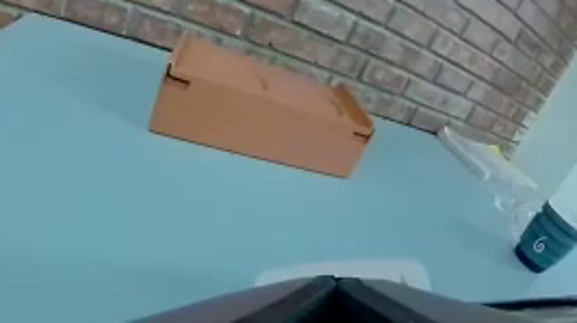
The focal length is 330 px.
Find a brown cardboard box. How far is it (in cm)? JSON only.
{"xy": [222, 100], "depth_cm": 31.0}
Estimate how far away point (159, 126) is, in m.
0.305
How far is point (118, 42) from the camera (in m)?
0.439
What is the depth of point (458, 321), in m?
0.073
